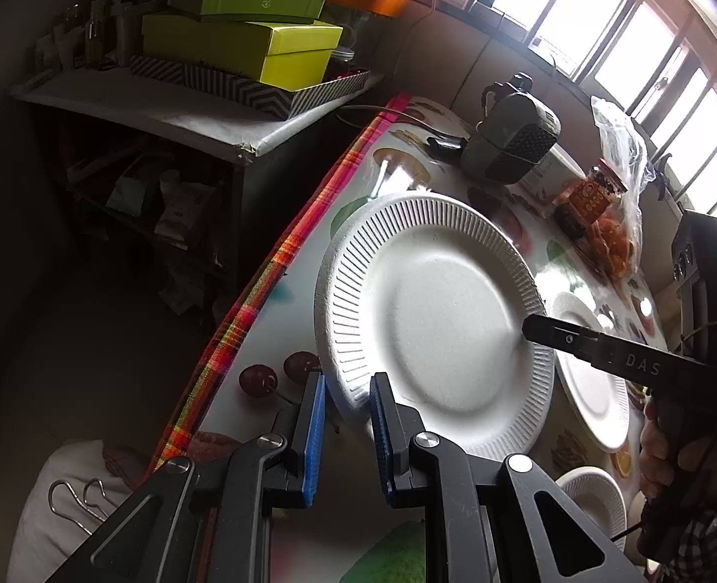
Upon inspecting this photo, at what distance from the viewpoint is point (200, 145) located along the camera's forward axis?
249 millimetres

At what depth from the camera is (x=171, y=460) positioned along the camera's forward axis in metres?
0.062

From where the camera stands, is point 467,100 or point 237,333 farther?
point 467,100

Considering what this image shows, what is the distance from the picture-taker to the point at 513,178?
352mm

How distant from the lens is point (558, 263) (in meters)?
0.325

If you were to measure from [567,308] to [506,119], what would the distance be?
0.210 metres

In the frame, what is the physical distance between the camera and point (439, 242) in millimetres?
192

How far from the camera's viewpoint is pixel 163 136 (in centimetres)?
24.8

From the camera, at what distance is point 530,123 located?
0.257m

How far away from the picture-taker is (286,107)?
0.922 feet

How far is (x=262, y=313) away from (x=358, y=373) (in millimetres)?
67

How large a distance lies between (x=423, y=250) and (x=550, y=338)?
0.338ft

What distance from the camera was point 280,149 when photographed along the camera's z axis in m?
0.339

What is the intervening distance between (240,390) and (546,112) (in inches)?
15.62

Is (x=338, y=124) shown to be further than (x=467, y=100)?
No

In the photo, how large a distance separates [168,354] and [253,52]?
2.384ft

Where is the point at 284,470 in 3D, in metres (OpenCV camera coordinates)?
(-0.019, 0.048, 0.070)

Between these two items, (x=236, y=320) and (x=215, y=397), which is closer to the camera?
(x=215, y=397)

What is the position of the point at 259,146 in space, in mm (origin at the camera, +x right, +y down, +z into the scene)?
(-93, -139, 257)

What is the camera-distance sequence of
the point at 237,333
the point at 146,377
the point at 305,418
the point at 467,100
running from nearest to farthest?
the point at 305,418 < the point at 237,333 < the point at 467,100 < the point at 146,377

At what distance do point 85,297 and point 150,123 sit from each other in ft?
2.438

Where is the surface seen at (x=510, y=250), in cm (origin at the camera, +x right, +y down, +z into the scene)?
(11.1, -3.1, 20.4)

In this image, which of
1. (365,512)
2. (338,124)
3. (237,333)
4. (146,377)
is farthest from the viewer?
(146,377)
